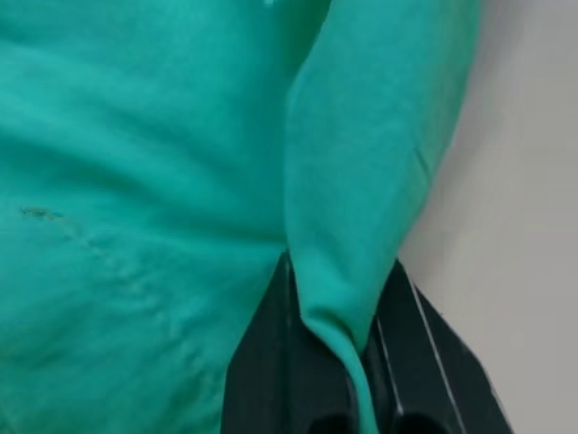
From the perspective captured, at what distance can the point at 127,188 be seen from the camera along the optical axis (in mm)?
88

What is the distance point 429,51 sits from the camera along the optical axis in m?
0.070

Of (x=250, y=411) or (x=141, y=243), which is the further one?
(x=141, y=243)

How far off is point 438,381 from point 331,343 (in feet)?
0.044

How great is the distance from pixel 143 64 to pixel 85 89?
0.44 inches

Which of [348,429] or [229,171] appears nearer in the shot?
[348,429]

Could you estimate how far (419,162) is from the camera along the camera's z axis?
7.1 centimetres

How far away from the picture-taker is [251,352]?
0.066 meters

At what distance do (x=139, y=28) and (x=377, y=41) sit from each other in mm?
47

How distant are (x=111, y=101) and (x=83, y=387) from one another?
0.159 feet

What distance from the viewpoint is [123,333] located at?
0.078 metres

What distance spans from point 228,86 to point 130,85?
0.058 feet

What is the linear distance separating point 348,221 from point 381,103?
16mm

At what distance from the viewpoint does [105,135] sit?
8.9 cm

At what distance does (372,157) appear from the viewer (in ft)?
0.225

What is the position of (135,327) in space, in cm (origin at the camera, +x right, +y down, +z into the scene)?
(-2.4, 1.7, 7.9)

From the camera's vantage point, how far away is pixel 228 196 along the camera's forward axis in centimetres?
9.0

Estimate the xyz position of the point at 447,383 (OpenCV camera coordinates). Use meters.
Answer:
(0.019, 0.020, 0.062)

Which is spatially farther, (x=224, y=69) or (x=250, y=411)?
(x=224, y=69)

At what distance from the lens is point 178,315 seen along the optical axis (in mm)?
81

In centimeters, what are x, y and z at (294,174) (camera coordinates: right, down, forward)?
(0.1, -0.6, 7.4)
